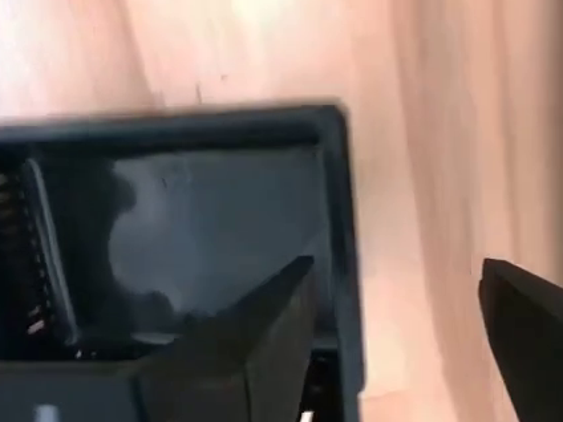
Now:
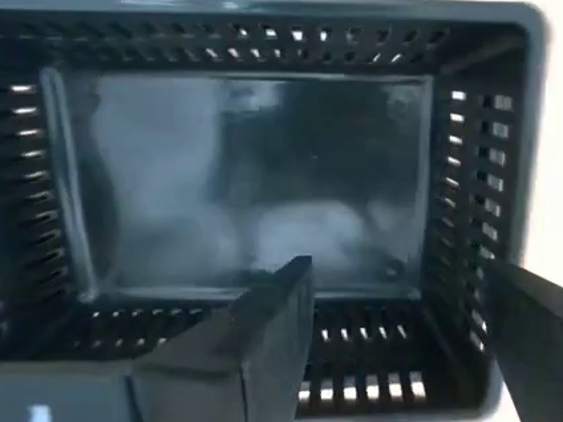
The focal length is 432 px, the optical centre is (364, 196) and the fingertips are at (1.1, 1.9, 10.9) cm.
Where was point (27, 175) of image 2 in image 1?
[18, 245]
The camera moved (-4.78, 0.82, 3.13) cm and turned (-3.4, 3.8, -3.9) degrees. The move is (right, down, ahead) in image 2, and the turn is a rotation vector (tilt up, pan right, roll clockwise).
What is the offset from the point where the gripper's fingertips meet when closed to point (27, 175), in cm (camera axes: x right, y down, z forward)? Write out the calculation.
Match in image 1: (18, 245)
Lens distortion: small
Without the rotation = (18, 245) rotated by (3.4, -3.8, 3.9) degrees = (-32, 195)
Disparity in x = -32 − 27 = -59 px
Pixels from centre = -32 − 364 = -396 px
Depth = (focal length × move right − pixels from centre × move ahead) ÷ disparity = (432 × (-4.78) − (-396) × 3.13) ÷ (-59) = (-2064.96 − (-1239.48)) ÷ (-59) = -825.48 ÷ (-59) = 14.0 cm
Right of the camera ≈ -11.1 cm
Down from the camera ≈ -0.7 cm
Offset = (right, down, depth) − fingertips = (-11.1, -0.7, 14.0) − (1.1, 1.9, 10.9) = (-12.2, -2.6, 3.1) cm
Between the fingers? no
